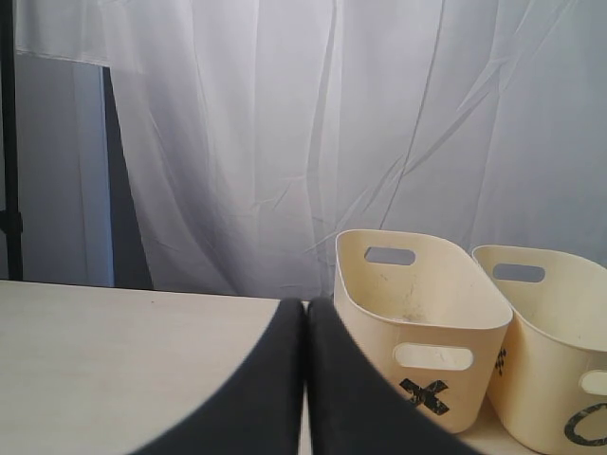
Question: Looking at this photo, would you say the spot at pixel (478,231) is nearer to the camera than the spot at pixel (265,314)? Reply YES or NO.
Answer: NO

Question: Looking at this photo, would you say the spot at pixel (20,419) is nearer to the camera than the spot at pixel (497,260)? Reply YES or NO.
Answer: YES

Question: Looking at this photo, would you say the spot at pixel (377,67) is nearer to the camera than the spot at pixel (125,437)? Reply YES or NO.
Answer: NO

Question: What's the z-distance of the spot at pixel (254,342) from the camera? Round it. Tell me briefly.
Answer: Its depth is about 0.64 metres.

Question: Quick check: how far is the spot at pixel (125,437) from the spot at pixel (478,231)? Round it. Tell me briefly.
Answer: ~0.65 metres

